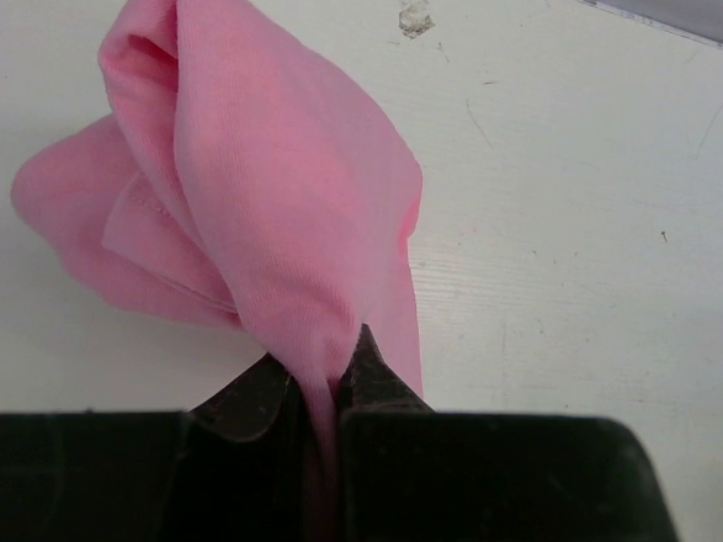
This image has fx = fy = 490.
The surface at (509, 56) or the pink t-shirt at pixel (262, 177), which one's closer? the pink t-shirt at pixel (262, 177)
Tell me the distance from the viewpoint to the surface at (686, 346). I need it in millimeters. 411 millimeters
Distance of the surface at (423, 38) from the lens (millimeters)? 342 millimeters
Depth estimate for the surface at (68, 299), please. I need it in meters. 0.274 meters
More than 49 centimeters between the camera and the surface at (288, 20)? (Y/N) N
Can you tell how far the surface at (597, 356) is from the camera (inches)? 15.1 inches
